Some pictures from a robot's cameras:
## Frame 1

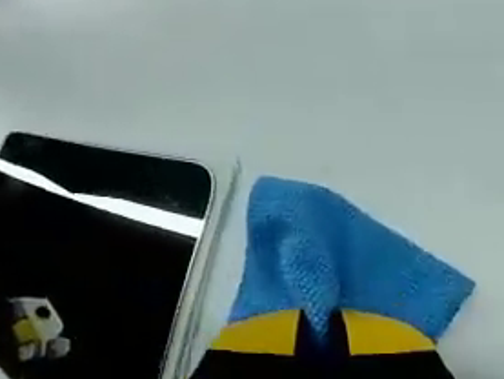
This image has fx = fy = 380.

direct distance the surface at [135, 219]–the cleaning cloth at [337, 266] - 10.6 centimeters
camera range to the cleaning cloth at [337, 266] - 11.3 centimeters
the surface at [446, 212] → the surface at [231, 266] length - 8.6 centimeters
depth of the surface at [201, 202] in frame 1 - 16.9 centimeters
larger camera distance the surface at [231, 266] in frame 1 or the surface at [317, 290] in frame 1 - the surface at [231, 266] in frame 1
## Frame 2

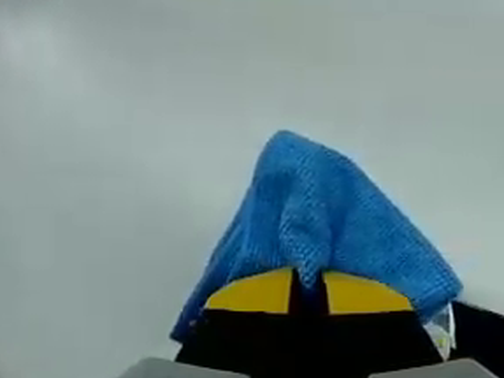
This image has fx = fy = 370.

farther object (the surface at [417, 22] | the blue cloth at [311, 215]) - the surface at [417, 22]
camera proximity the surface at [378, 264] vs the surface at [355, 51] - the surface at [378, 264]
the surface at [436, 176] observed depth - 13.6 centimeters
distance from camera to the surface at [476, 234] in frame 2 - 12.4 centimeters
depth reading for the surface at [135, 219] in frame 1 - 17.9 centimeters
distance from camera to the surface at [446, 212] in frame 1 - 12.9 centimeters
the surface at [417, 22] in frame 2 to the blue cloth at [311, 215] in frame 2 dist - 11.7 centimeters
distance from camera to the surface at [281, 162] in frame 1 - 16.5 centimeters
